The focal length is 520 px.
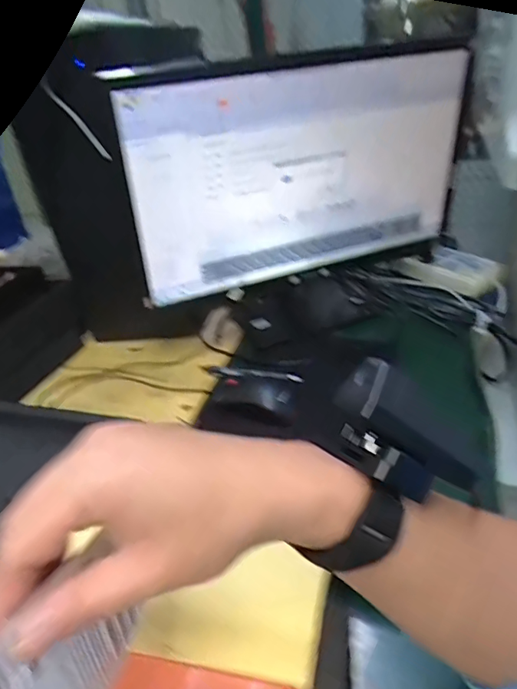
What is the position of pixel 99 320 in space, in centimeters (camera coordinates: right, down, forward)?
(-25.3, -3.8, 82.5)

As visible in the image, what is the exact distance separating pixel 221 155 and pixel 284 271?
19.9 centimetres

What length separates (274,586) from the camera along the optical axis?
306 mm

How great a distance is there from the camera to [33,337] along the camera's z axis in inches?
33.51

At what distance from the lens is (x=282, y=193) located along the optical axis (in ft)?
2.437

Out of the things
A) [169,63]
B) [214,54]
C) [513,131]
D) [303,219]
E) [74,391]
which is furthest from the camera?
[214,54]

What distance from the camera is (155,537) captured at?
0.649 ft

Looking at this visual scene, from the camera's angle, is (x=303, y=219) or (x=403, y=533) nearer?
(x=403, y=533)

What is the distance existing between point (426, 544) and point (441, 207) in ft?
2.655

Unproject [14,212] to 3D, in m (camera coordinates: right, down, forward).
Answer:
(-0.845, -0.459, 1.802)

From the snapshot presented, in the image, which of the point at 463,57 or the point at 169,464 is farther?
the point at 463,57

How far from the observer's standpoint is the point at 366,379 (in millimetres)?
244

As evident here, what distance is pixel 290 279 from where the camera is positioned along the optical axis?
807 millimetres

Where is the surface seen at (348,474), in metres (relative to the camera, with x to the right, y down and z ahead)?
(0.041, 0.059, 0.235)

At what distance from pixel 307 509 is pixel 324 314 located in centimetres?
64.6

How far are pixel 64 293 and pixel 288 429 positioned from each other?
0.437m

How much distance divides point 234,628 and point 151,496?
153 millimetres

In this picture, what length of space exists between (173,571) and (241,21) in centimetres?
119.6

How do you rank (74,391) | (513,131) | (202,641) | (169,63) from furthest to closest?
(169,63), (74,391), (513,131), (202,641)

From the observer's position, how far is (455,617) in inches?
10.59

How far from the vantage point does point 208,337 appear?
2.618ft

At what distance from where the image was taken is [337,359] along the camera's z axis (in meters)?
0.771

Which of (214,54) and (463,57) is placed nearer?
(463,57)
